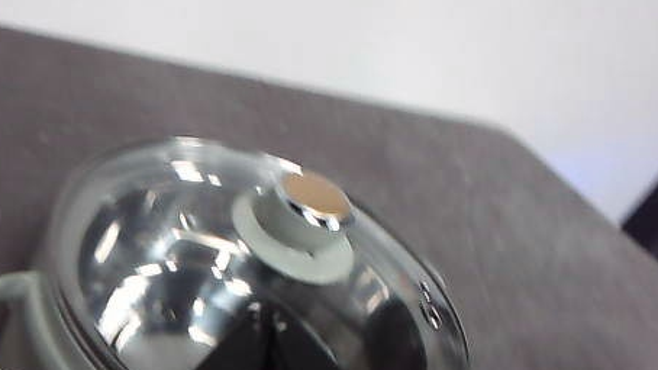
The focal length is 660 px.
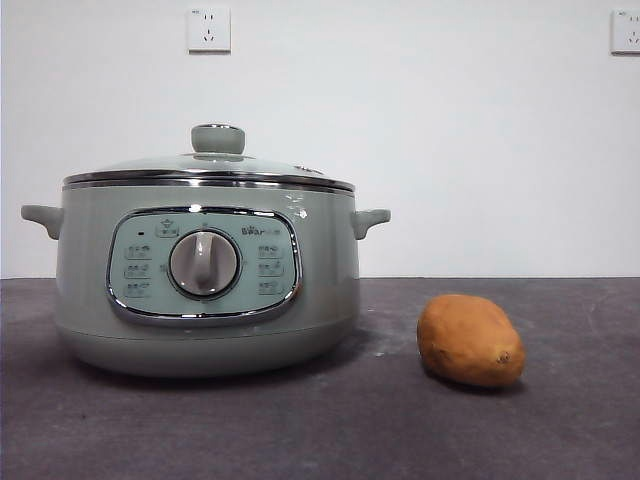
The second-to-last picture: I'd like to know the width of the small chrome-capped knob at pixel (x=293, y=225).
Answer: roughly 54 millimeters
